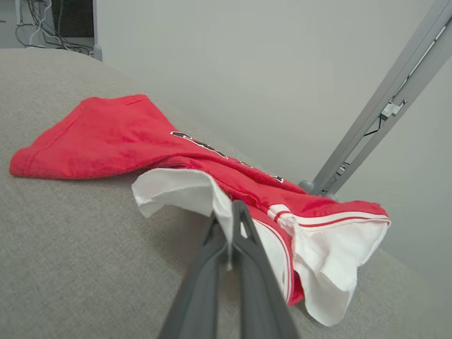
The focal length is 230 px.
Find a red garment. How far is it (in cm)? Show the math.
Location: (117, 137)
Edge pixels: (52, 127), (365, 219)
Span in the image = √((365 - 52)² + (219 - 127)²) = 326 px
Real span ≈ 35.3 cm
Depth = focal length · real span / span in the image = 230 · 35.3 / 326 = 24.9 cm
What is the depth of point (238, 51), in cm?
60.6
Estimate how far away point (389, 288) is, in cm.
26.6
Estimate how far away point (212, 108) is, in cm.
72.5
